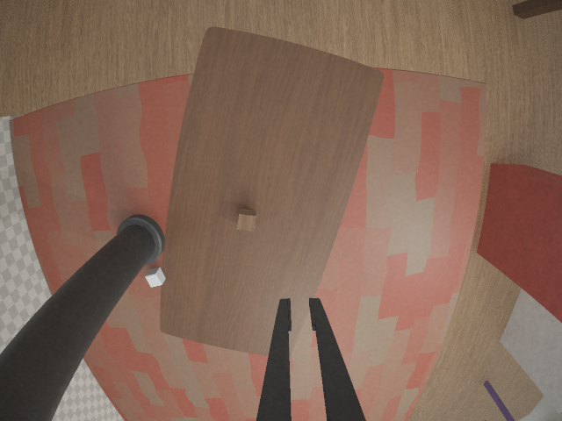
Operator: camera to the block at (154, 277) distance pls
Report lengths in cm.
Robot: 46.3
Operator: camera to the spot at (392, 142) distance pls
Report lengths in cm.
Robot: 42.9
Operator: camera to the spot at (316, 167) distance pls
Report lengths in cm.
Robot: 43.9
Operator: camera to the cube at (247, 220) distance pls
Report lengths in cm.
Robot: 43.4
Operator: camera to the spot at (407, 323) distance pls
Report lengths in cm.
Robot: 54.9
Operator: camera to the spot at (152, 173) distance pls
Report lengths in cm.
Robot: 43.2
